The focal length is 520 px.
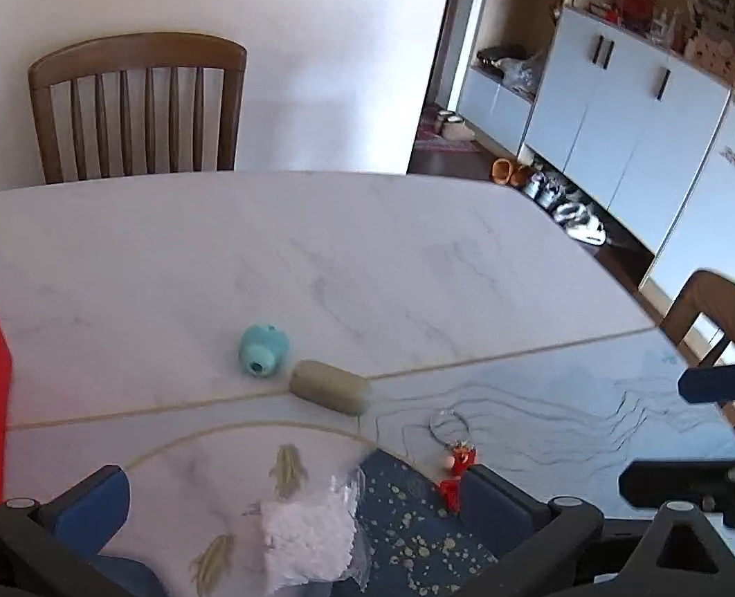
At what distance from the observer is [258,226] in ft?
1.54

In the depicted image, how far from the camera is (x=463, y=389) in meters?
0.37

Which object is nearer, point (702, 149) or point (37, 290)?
point (37, 290)

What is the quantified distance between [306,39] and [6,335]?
1.04 m

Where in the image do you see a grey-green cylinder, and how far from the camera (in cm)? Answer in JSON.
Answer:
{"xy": [332, 389], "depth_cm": 31.8}

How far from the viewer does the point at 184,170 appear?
113.0 centimetres

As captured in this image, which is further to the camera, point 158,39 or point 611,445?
point 158,39

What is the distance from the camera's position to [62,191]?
459 millimetres

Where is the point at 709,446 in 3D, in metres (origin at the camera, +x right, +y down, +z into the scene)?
(0.312, 0.121, 0.377)

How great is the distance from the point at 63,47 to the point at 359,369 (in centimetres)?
101.2

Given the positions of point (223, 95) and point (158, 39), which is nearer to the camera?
point (158, 39)

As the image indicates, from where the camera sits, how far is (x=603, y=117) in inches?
83.36

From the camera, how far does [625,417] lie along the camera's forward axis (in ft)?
1.25

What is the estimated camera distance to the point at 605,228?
2303 millimetres

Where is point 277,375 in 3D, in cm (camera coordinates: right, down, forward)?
(-6.0, 5.1, 33.8)

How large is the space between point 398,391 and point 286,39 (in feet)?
3.37

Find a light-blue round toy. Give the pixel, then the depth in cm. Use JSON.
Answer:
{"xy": [264, 351], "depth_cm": 32.6}

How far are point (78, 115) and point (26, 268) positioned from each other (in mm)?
746

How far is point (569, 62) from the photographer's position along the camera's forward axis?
221.7cm

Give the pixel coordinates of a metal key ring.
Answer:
(455, 454)
